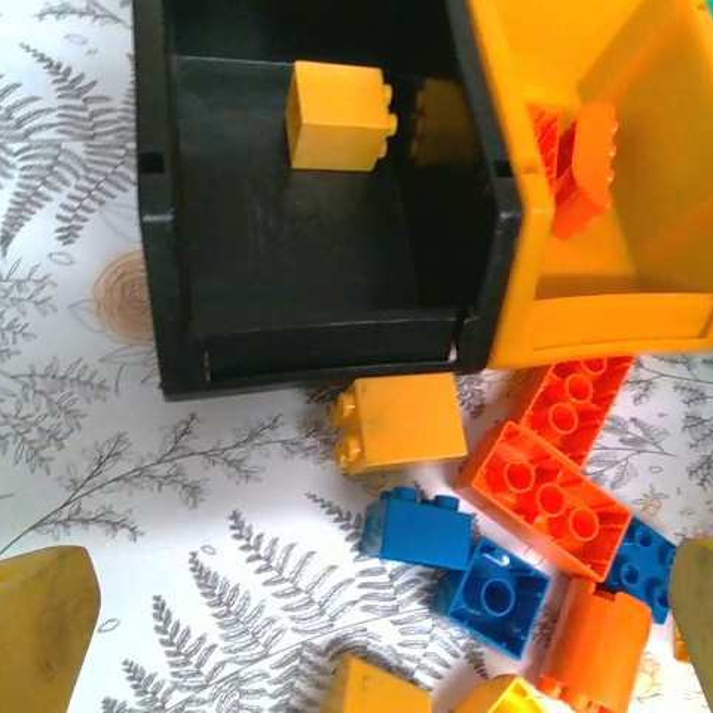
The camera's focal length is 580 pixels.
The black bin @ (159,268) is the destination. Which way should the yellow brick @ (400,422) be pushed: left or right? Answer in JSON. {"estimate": "left"}
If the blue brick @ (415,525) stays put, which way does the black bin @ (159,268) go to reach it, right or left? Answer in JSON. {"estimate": "right"}
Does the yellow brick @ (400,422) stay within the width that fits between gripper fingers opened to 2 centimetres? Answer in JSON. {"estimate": false}
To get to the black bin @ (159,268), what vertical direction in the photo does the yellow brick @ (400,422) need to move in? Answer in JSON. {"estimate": "up"}
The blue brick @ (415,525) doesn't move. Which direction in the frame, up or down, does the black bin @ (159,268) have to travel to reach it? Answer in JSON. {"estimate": "down"}
